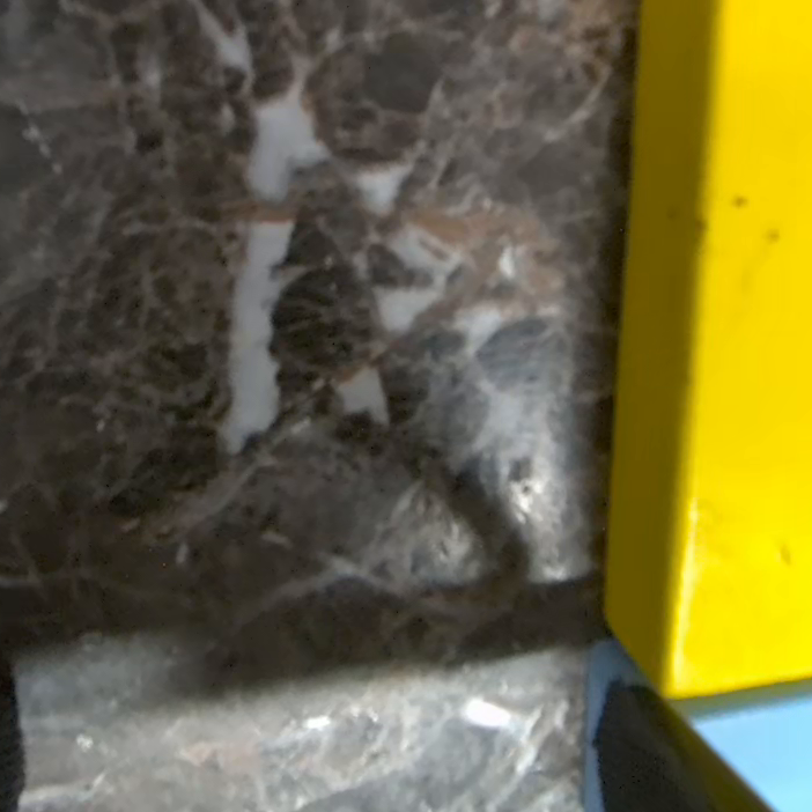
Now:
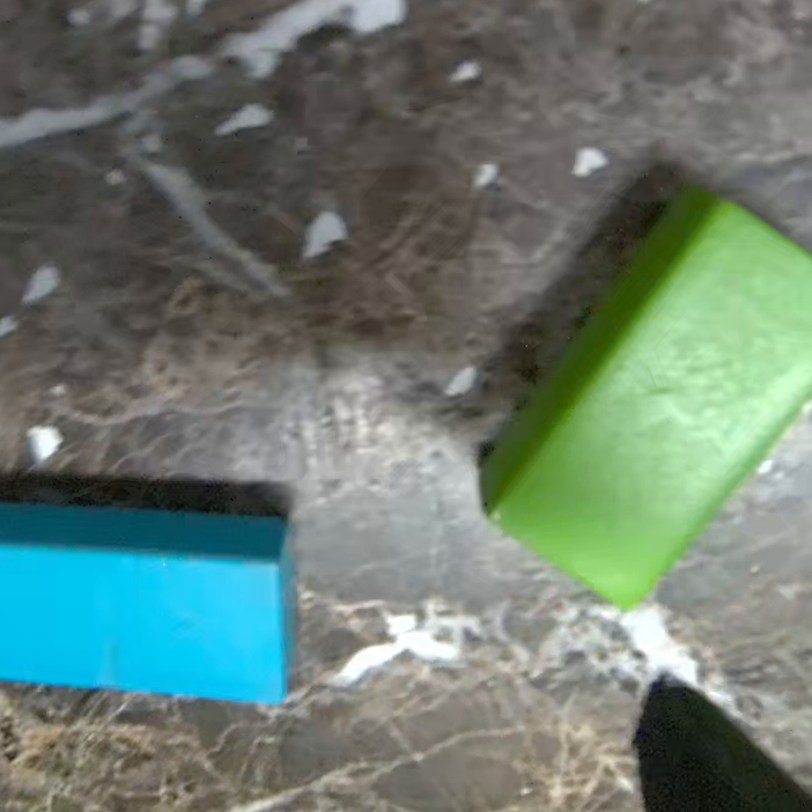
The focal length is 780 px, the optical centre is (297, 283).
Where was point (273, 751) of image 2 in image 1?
out of view
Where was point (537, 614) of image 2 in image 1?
out of view
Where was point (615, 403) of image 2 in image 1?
out of view
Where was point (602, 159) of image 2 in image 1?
out of view
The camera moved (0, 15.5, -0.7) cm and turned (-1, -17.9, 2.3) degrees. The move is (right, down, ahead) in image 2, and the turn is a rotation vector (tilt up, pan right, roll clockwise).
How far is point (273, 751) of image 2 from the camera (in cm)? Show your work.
Match in image 1: out of view, so can't triangulate
Estimated depth ~ 16.4 cm
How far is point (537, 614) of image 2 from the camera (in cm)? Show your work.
Match in image 1: out of view, so can't triangulate
Estimated depth ~ 14.7 cm
